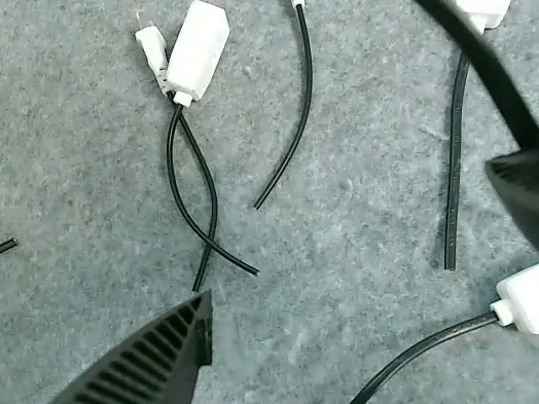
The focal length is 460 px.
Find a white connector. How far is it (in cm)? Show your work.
Position in the image: (531, 298)
Endpoints: (517, 273), (536, 333)
Size in pixels = sqrt((536 - 517)^2 + (333 - 273)^2) = 63 px
Actual size ≈ 2.8 cm
Distance = focal length * actual size / size in pixels = 460 * 2.8 / 63 = 20.4 cm
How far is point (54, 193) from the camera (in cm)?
30.0
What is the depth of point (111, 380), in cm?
9.6
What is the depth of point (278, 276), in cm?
25.8
